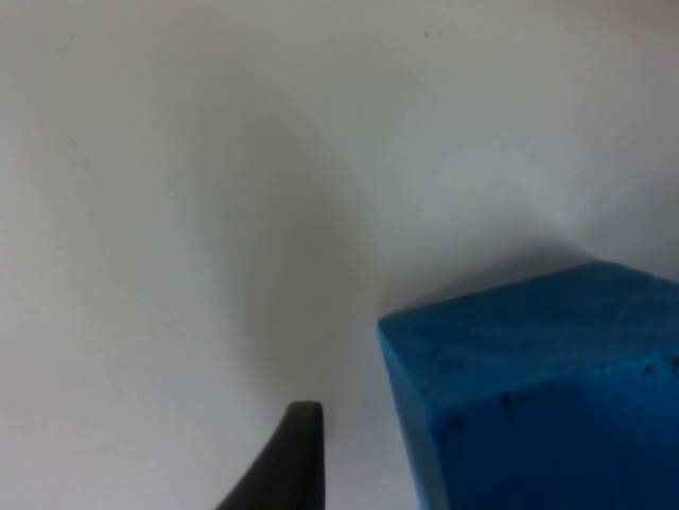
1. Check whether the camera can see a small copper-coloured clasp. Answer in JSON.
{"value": false}
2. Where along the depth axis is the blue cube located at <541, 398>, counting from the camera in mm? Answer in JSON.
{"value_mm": 85}
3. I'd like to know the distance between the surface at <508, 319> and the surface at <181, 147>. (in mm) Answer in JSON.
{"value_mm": 68}
